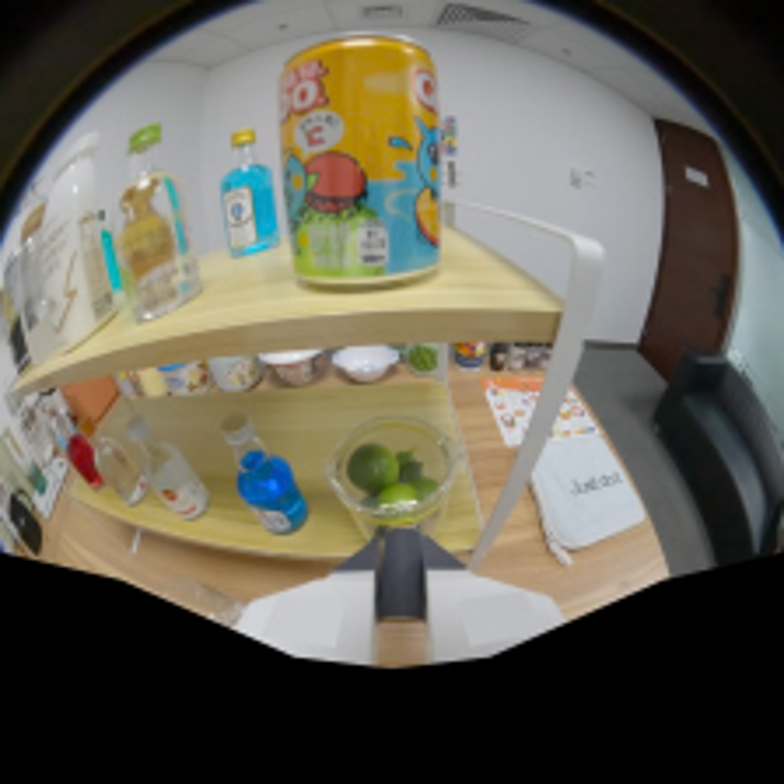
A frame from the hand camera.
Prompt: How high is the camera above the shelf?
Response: Around 3.2 cm

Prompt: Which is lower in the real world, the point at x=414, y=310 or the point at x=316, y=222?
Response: The point at x=414, y=310

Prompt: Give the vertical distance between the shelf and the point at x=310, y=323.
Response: Around 0.0 cm

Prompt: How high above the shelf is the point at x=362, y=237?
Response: Around 1.8 cm

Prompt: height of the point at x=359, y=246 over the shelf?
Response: Around 1.6 cm

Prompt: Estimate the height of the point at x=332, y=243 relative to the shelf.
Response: Around 1.7 cm

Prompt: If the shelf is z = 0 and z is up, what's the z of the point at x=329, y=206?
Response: Around 2.9 cm

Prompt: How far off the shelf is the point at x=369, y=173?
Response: Around 3.8 cm

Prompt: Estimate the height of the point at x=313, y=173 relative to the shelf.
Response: Around 4.0 cm

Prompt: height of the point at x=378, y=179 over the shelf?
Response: Around 3.6 cm

